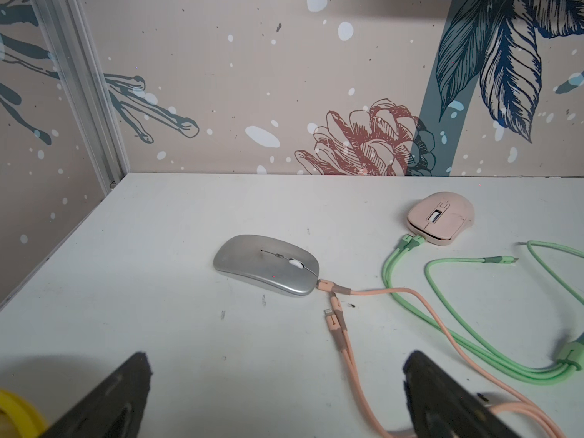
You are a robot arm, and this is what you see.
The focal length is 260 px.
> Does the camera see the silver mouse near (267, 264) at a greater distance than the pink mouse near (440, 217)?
no
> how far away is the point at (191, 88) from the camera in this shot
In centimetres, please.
Close to 41.2 centimetres.
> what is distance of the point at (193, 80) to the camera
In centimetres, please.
It's roughly 40.6 centimetres from the lens.
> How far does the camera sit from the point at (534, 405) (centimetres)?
I'd estimate 19.7 centimetres.
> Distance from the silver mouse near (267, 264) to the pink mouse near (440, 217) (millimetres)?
About 219 millimetres apart.
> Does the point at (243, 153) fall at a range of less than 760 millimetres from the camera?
yes
